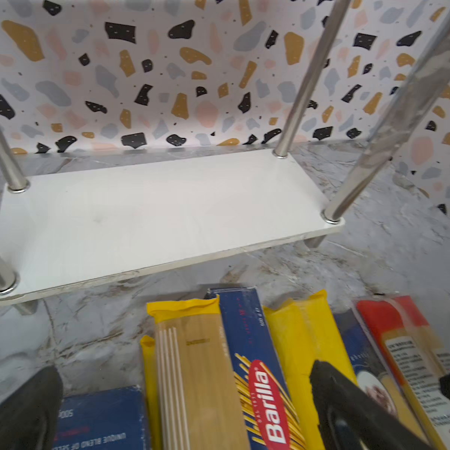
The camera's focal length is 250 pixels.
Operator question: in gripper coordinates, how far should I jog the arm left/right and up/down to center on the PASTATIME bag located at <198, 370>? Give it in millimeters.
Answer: 12mm right / 151mm down
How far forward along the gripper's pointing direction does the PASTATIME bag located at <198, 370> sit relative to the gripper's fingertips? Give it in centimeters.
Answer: Approximately 11cm
